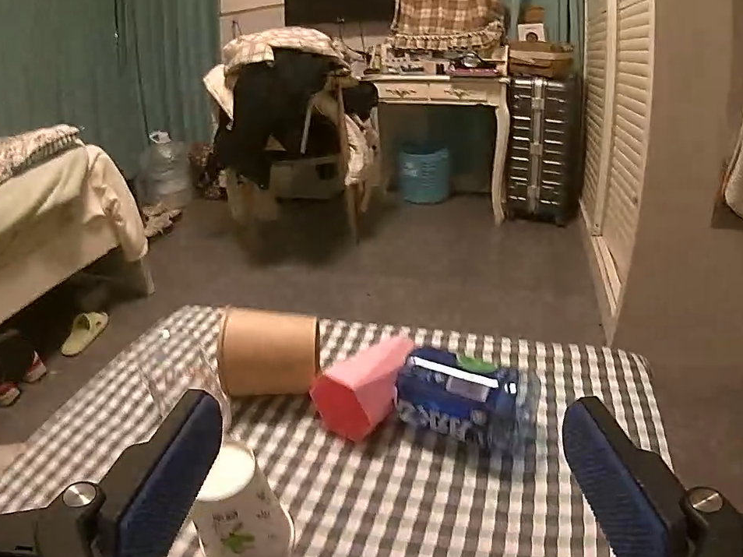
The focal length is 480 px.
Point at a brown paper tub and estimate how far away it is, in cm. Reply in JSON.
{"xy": [266, 353], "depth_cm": 40.3}
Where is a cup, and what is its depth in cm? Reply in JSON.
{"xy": [244, 528], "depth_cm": 25.0}
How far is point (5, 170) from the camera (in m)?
1.02
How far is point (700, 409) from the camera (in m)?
1.04
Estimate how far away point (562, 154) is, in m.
2.10
